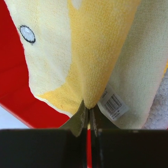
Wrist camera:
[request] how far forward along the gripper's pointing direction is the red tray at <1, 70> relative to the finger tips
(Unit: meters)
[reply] 0.084 meters.
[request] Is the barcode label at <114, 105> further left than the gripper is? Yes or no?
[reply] no
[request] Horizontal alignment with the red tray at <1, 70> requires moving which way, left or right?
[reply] My answer: left.
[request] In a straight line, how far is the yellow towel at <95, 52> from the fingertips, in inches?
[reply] The yellow towel at <95, 52> is 2.8 inches away.
